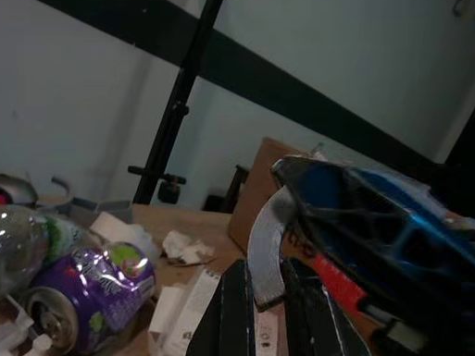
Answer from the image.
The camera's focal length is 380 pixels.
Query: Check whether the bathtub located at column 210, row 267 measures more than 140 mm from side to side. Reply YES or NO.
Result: No bathtub in view, so I can't say.
Query: Give the pixel coordinates of the purple can.
Result: column 93, row 299
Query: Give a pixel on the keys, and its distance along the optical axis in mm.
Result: I can't spot any keys.
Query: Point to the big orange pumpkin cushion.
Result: I can't see the big orange pumpkin cushion here.
